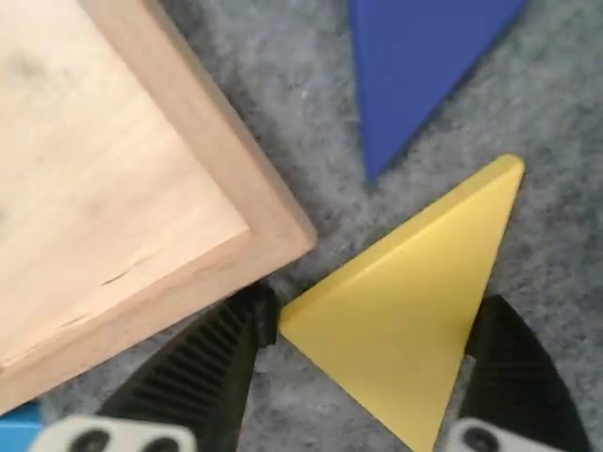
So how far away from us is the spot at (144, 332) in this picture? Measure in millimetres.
It's about 110 millimetres away.
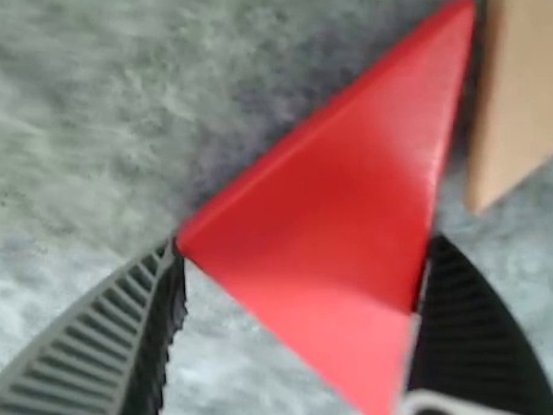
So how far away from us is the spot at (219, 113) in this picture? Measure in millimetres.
It's about 108 millimetres away.
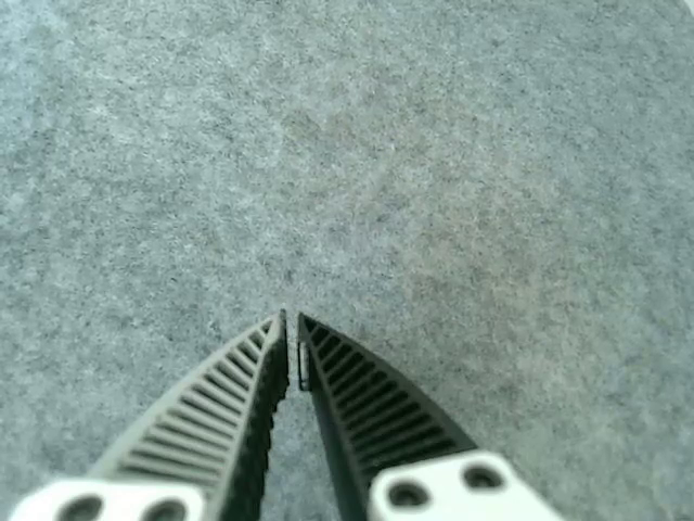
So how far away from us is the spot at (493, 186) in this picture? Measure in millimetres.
It's about 207 millimetres away.
